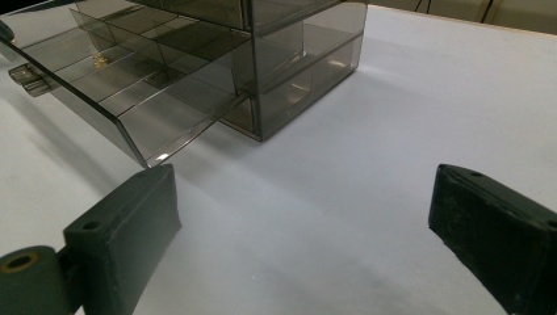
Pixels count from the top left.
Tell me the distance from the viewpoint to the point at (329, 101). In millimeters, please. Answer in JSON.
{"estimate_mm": 221}
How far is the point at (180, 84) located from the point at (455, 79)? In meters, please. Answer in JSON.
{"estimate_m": 0.222}
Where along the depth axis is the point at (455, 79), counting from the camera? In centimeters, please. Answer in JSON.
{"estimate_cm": 23.7}
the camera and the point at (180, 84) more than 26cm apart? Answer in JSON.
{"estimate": false}
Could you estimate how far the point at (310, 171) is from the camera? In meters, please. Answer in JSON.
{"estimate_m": 0.168}
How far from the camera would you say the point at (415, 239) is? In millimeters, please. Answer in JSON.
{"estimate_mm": 134}
